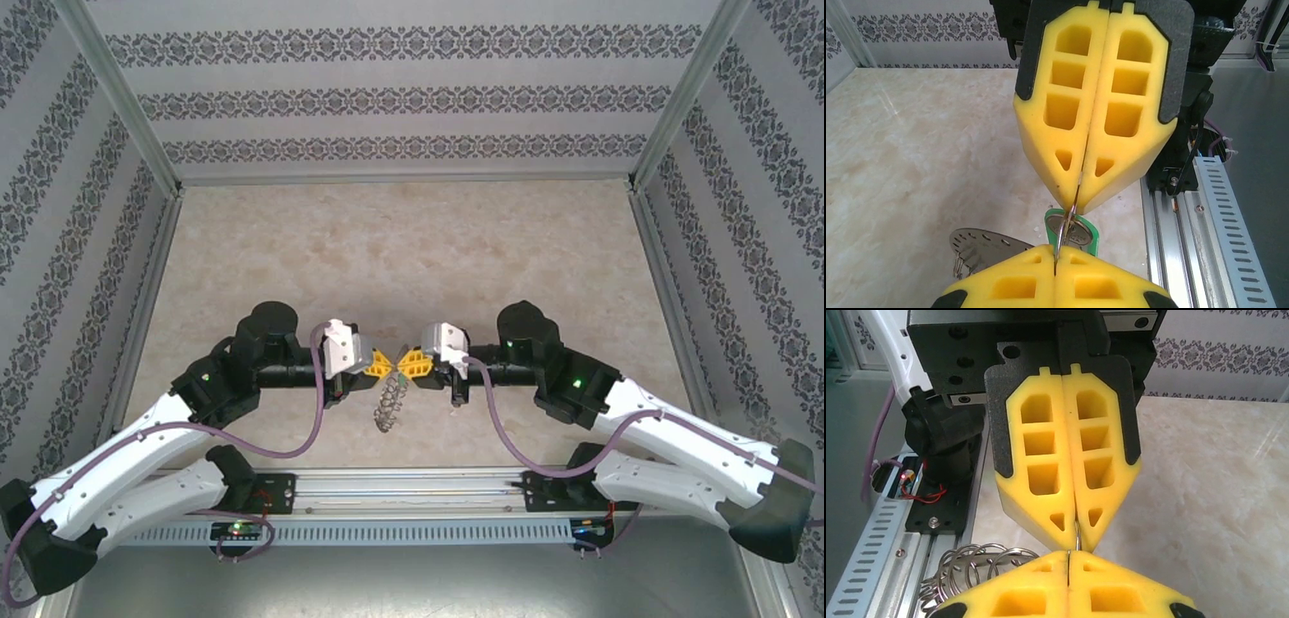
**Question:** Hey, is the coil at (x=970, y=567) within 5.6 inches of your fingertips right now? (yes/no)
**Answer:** no

